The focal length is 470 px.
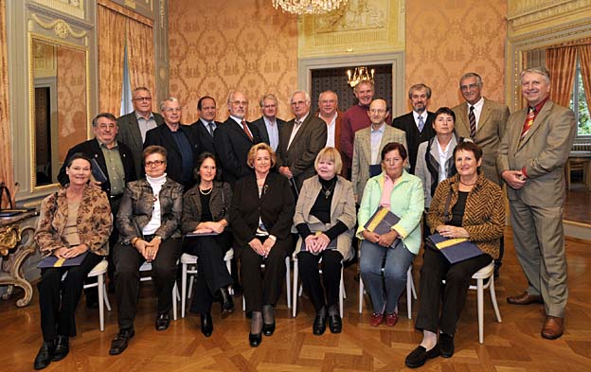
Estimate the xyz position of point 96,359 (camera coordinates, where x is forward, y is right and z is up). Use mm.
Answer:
(2865, -1208, -1050)

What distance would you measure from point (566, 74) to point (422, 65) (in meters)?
3.17

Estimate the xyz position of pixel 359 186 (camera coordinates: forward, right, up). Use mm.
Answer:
(4191, 567, 0)

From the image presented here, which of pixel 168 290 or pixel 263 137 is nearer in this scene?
pixel 168 290

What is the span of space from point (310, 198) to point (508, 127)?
1.58 metres

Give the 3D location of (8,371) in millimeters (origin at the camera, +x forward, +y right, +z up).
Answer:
(2729, -1653, -1071)

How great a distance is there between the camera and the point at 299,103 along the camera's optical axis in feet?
14.3

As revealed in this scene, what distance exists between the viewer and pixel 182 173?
4.22m

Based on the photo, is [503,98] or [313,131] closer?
[313,131]

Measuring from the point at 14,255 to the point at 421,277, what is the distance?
3.27 meters

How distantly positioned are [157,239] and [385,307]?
1739 millimetres

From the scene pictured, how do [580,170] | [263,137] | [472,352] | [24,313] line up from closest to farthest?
[472,352] → [24,313] → [263,137] → [580,170]

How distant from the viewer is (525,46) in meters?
6.21

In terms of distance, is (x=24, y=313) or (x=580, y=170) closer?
(x=24, y=313)

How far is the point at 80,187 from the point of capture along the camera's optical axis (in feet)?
11.1

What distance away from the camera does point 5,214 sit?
378cm

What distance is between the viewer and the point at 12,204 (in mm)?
4223

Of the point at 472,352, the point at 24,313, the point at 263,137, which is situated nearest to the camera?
the point at 472,352

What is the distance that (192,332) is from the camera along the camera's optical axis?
327 cm

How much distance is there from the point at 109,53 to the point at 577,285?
572cm

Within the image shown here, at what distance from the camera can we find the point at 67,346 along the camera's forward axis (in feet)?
9.73

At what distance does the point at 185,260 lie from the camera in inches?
138

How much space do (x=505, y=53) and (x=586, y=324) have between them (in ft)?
13.8
